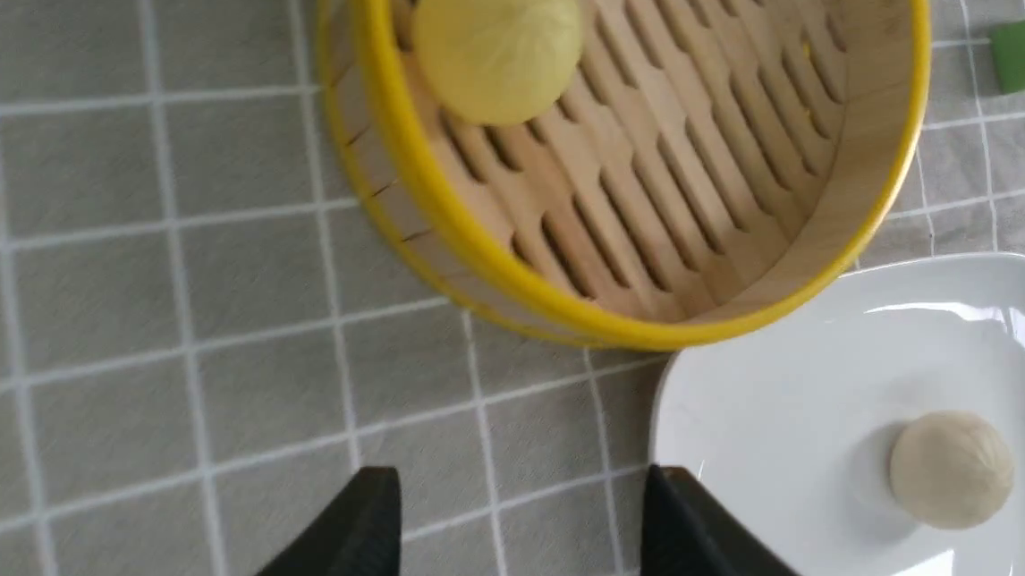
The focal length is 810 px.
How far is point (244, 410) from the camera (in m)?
0.256
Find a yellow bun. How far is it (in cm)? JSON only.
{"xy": [498, 28], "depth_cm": 24.0}
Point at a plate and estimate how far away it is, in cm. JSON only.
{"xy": [788, 402], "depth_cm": 33.6}
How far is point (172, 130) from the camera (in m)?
0.250
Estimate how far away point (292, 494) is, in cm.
26.1
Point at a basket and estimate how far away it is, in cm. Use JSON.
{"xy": [633, 223], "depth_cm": 28.1}
